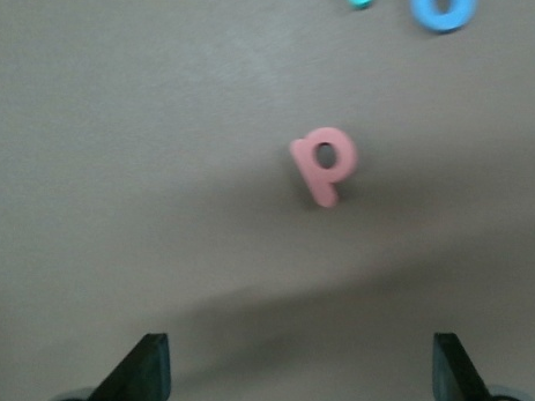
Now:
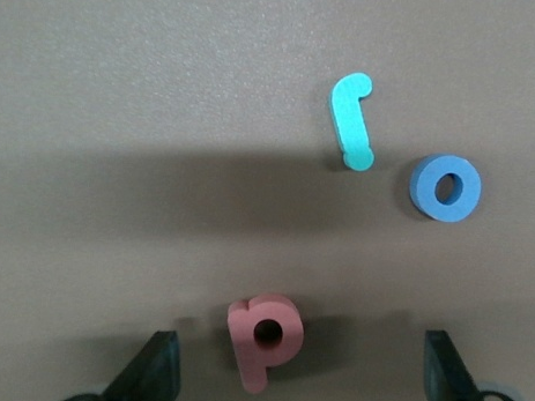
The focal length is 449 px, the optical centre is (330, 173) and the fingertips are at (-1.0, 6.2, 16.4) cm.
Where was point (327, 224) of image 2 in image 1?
[349, 59]
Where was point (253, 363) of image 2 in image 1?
[320, 181]
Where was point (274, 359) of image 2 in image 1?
[336, 176]
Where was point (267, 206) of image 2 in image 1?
[297, 56]
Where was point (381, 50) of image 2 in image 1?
out of view
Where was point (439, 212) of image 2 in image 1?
[442, 22]
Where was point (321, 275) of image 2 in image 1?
[357, 103]
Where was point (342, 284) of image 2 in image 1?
[377, 107]
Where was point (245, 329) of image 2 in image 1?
[306, 154]
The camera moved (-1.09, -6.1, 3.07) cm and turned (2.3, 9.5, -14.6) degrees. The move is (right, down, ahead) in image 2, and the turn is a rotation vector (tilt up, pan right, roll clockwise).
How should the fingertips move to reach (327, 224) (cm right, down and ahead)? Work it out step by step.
Same point in image 1: (349, 59)
Lens distortion: small
Without the rotation = (349, 59) rotated by (-2.3, -9.5, 14.6) degrees = (301, 77)
Parallax in y = 77 - 224 = -147 px
Pixels from centre = 77 - 173 = -96 px
Depth = (focal length * move down - pixels from centre * move ahead) / parallax = (449 * (-6.1) - (-96) * 3.07) / (-147) = (-2738.9 - (-294.72)) / (-147) = -2444.18 / (-147) = 16.6 cm
Right of the camera = (x - centre x) * depth / focal length = (327 - 330) * 16.6 / 449 = -0.1 cm
Down from the camera = (y - centre y) * depth / focal length = (224 - 173) * 16.6 / 449 = 1.9 cm
Offset = (right, down, depth) - fingertips = (-0.1, 1.9, 16.6) - (-1.0, 6.2, 16.4) = (0.9, -4.3, 0.2) cm
Between the fingers? no
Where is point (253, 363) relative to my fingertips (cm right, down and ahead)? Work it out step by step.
Same point in image 1: (320, 181)
Lens distortion: small
Without the rotation = (320, 181) rotated by (-2.3, -9.5, 14.6) degrees = (241, 187)
Parallax in y = 187 - 363 = -176 px
Pixels from centre = 187 - 173 = 14 px
Depth = (focal length * move down - pixels from centre * move ahead) / parallax = (449 * (-6.1) - 14 * 3.07) / (-176) = (-2738.9 - 42.98) / (-176) = -2781.88 / (-176) = 15.8 cm
Right of the camera = (x - centre x) * depth / focal length = (253 - 330) * 15.8 / 449 = -2.7 cm
Down from the camera = (y - centre y) * depth / focal length = (363 - 173) * 15.8 / 449 = 6.7 cm
Offset = (right, down, depth) - fingertips = (-2.7, 6.7, 15.8) - (-1.0, 6.2, 16.4) = (-1.7, 0.5, -0.6) cm
Between the fingers? yes
